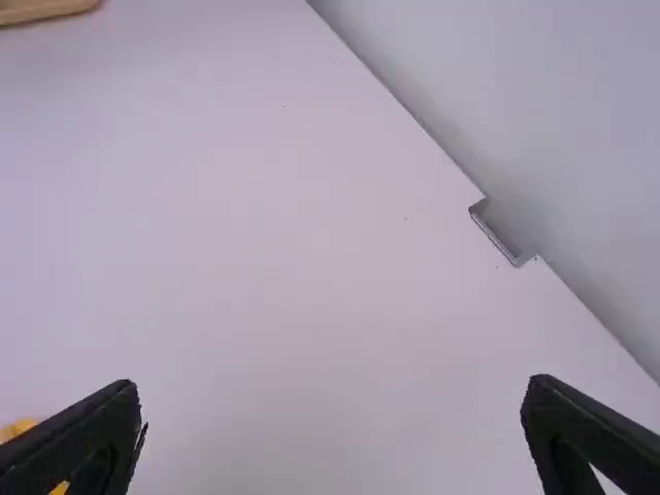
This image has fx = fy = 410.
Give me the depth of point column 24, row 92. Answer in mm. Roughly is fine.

303 mm

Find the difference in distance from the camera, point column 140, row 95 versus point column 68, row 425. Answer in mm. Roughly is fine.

257 mm

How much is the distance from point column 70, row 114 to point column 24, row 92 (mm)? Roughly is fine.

39 mm

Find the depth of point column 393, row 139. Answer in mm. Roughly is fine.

375 mm

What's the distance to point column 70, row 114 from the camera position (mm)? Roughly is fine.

304 mm

